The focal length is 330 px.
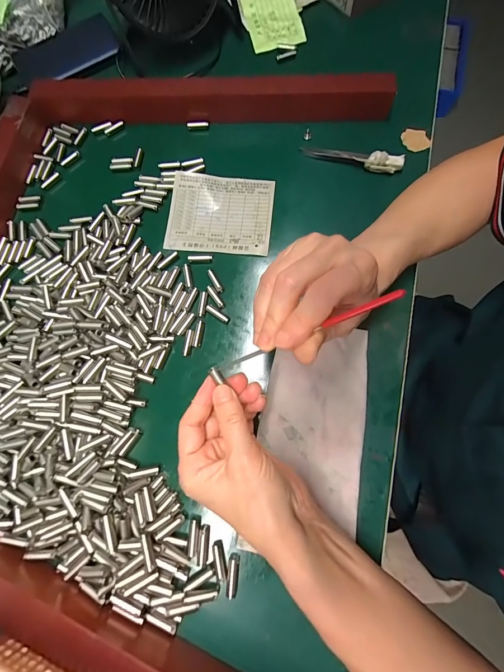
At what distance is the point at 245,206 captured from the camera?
0.334m

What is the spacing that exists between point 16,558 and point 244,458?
210 mm

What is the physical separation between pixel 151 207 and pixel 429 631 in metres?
0.412

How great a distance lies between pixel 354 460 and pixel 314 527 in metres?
0.068

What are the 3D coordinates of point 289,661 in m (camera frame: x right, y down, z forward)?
(0.027, 0.237, 0.268)

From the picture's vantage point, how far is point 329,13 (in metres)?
0.389

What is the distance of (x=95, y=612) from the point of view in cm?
26.1

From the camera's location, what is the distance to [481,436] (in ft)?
0.700

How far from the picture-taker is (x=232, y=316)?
12.35 inches

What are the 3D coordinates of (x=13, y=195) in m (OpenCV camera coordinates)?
(-0.263, -0.157, 0.343)

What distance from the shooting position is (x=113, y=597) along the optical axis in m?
0.261

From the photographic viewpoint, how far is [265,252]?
0.323 m

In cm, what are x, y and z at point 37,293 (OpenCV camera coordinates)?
(-20.8, -4.4, 31.2)

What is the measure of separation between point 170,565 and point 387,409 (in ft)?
0.692

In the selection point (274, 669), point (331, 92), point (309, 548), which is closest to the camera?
point (309, 548)

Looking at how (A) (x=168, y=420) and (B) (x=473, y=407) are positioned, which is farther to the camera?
(A) (x=168, y=420)

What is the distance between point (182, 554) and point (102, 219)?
320mm

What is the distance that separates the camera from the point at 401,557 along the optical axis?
43.2 centimetres

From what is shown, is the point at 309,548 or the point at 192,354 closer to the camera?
the point at 309,548

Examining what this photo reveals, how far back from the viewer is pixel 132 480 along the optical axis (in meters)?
0.281

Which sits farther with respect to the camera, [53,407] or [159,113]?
[159,113]

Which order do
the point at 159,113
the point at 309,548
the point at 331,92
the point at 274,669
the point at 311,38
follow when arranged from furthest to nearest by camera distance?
the point at 311,38 → the point at 159,113 → the point at 331,92 → the point at 274,669 → the point at 309,548

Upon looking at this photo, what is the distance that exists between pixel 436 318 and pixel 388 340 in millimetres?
209
